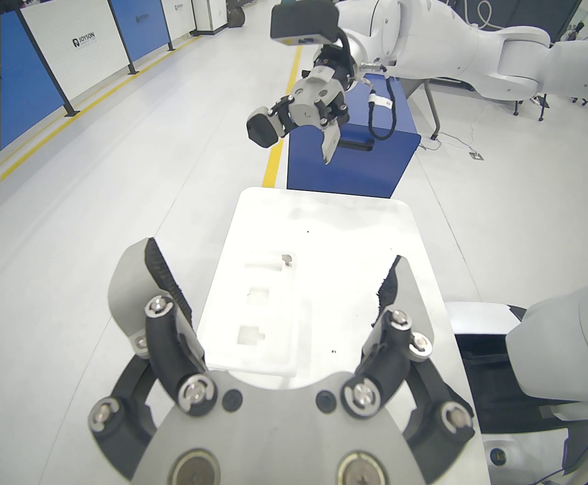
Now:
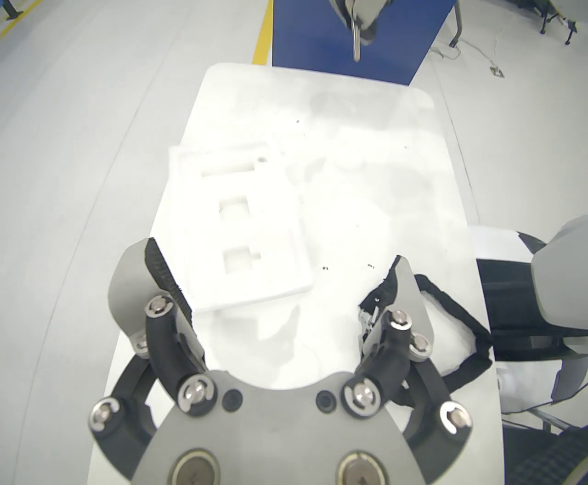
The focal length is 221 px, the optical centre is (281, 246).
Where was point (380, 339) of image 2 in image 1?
on the gripper
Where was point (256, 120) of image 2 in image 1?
[277, 231]
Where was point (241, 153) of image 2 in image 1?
[268, 260]
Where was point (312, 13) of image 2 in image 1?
[316, 155]
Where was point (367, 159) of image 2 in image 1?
[362, 260]
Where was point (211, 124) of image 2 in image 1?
[244, 235]
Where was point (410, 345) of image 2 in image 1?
on the gripper
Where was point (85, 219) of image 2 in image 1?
hidden
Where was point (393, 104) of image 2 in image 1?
[379, 214]
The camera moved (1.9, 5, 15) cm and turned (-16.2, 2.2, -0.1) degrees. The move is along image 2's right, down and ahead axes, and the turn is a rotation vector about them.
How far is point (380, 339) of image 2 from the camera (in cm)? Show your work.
Match in image 1: it moves with the camera, so can't triangulate
Depth by eye: about 8.1 cm
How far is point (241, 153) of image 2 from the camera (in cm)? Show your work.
Match in image 1: (268, 260)
Lens distortion: small
Corrected for the turn = (268, 260) rotated by (16.2, -2.2, 0.1) degrees = (259, 197)
Shift in y = 197 - 153 = 44 px
Pixels from centre = 197 - 246 = -49 px
Depth = (focal length * move down - pixels from centre * move ahead) / shift = (221 * 5 - (-49) * 15) / 44 = (1105 - (-735)) / 44 = 1840 / 44 = 41.8 cm
